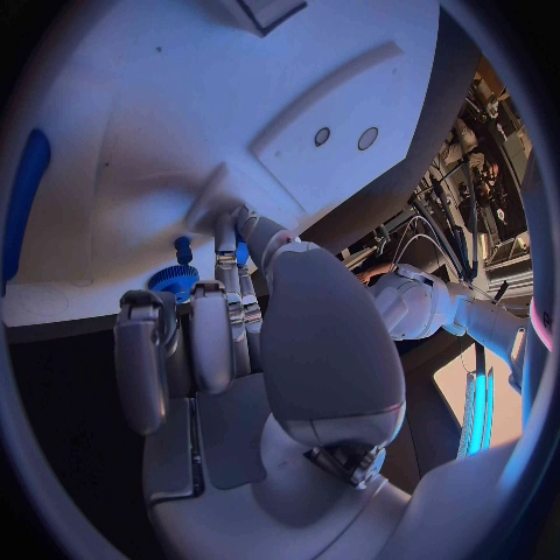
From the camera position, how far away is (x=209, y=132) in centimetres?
6.4

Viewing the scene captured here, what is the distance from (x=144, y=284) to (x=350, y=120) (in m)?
0.221

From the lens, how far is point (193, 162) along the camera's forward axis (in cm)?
7.2

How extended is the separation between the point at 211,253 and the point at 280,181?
0.099 meters

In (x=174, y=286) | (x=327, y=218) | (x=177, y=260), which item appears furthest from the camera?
(x=327, y=218)

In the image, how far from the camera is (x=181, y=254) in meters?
0.115

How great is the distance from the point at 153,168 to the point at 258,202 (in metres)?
0.079

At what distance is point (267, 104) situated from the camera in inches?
2.51

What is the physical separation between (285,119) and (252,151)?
2.6 centimetres

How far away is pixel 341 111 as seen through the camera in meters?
0.071

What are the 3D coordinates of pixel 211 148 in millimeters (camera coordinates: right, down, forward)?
(-36, -58, 72)

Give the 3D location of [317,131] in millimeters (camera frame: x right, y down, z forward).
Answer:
(27, -75, 80)

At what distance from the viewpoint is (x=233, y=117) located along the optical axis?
6.3 cm

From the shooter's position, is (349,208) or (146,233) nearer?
(146,233)

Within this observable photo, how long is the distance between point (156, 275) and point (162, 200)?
8.5 cm

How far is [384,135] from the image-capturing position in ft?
0.324

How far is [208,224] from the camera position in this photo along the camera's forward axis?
112 millimetres

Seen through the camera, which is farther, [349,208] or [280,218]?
[349,208]

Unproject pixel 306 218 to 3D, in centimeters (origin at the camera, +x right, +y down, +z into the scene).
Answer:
(3.9, -6.2, 19.0)

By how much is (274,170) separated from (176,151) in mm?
62

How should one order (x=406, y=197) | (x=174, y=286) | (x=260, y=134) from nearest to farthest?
(x=260, y=134)
(x=174, y=286)
(x=406, y=197)

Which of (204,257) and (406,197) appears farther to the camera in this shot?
(406,197)

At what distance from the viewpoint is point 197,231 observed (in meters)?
0.111
